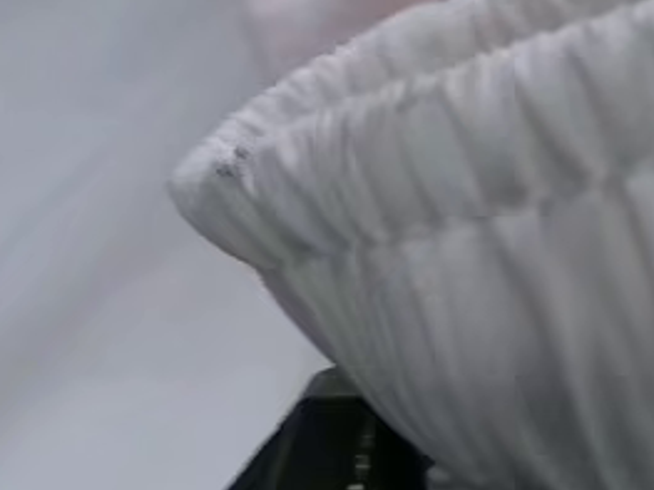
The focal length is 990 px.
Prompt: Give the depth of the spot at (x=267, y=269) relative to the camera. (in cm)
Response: 6.9

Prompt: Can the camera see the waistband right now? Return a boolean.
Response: true

